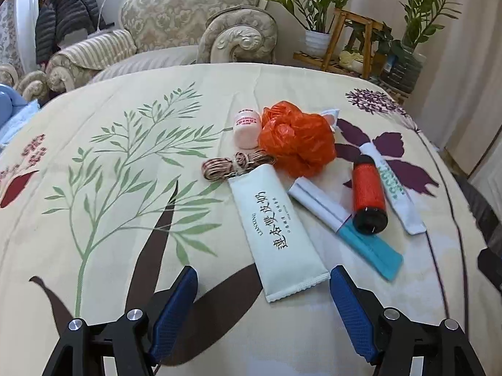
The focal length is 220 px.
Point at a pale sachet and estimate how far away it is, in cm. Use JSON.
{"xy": [278, 232], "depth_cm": 13.0}
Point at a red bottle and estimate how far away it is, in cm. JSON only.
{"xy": [368, 194], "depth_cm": 13.2}
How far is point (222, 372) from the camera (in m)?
0.090
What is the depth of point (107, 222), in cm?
13.3
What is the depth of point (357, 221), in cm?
13.0
